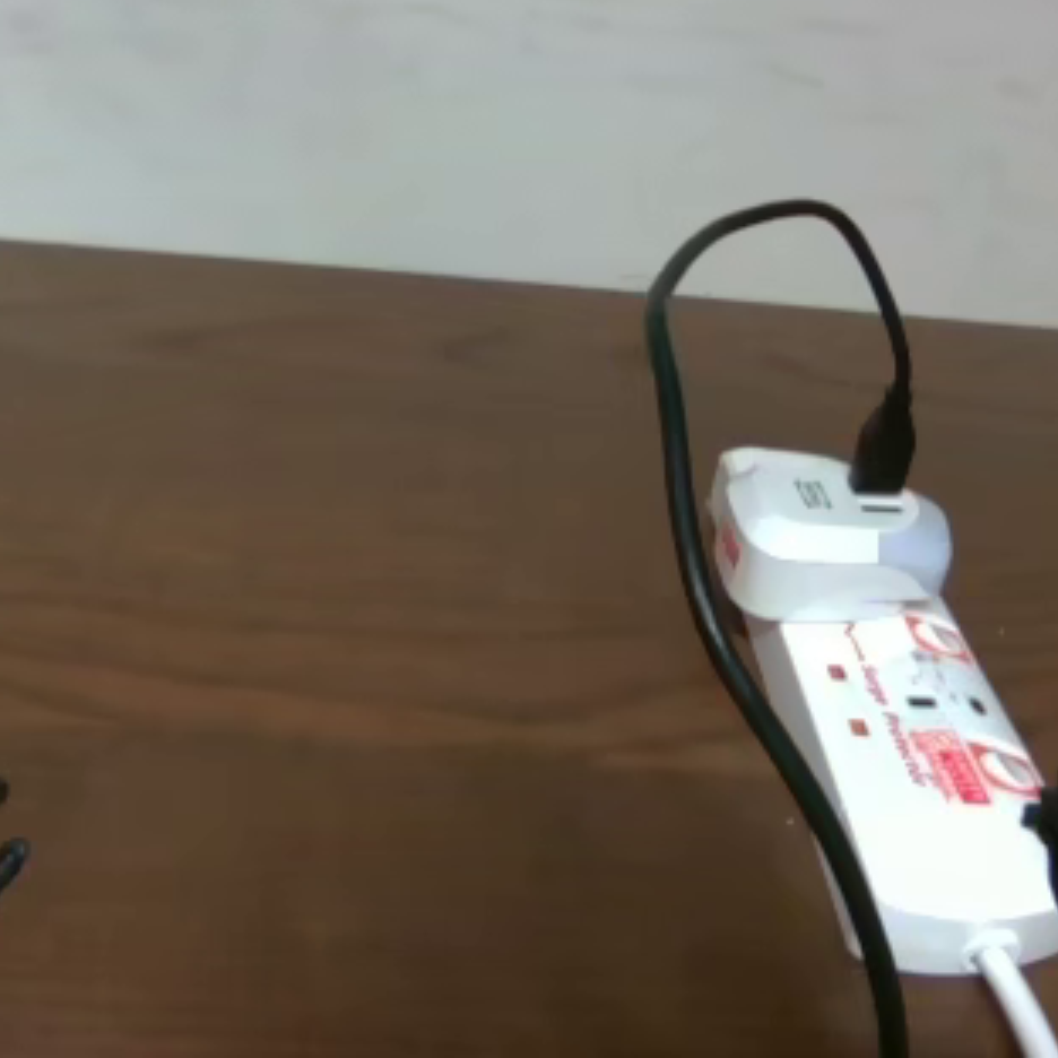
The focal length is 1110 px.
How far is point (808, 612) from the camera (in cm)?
34.8
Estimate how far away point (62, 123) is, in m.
0.58
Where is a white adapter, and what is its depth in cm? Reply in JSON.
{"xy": [832, 554], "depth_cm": 34.0}
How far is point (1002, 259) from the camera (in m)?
0.62
